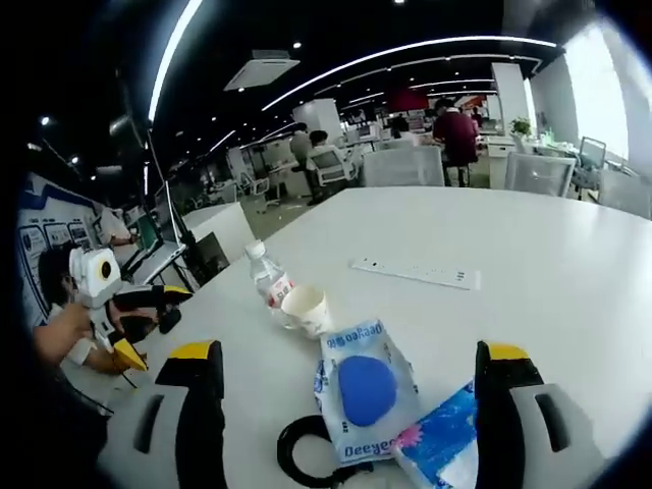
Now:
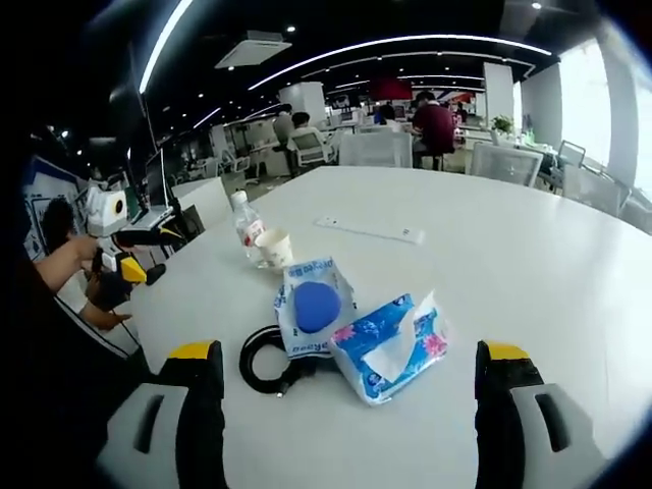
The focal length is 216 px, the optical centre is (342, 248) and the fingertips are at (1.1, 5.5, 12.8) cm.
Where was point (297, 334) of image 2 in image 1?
[348, 429]
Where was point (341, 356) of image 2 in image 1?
[410, 468]
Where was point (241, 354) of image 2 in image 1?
[278, 446]
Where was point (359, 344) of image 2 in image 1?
[432, 454]
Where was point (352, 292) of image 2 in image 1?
[411, 371]
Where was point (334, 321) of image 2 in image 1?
[392, 409]
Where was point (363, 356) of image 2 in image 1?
[439, 470]
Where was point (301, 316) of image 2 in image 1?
[349, 404]
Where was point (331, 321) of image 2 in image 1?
[388, 409]
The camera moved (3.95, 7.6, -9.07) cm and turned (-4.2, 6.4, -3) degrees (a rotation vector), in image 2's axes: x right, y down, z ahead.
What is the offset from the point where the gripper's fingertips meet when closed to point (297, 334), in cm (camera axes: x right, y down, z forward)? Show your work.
Match in image 1: (348, 429)
Lens distortion: too large to triangulate
Depth ≈ 29.6 cm
Right of the camera ≈ -6.7 cm
Down from the camera ≈ 12.8 cm
Offset = (right, down, depth) - fingertips = (-6.7, 12.8, 29.6) - (1.1, 5.5, 12.8) = (-7.8, 7.3, 16.8) cm
Between the fingers? no
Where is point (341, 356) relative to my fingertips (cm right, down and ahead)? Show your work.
Match in image 1: (410, 468)
Lens distortion: too large to triangulate
Depth ≈ 22.4 cm
Right of the camera ≈ -0.1 cm
Down from the camera ≈ 12.3 cm
Offset = (right, down, depth) - fingertips = (-0.1, 12.3, 22.4) - (1.1, 5.5, 12.8) = (-1.2, 6.8, 9.6) cm
Between the fingers? no
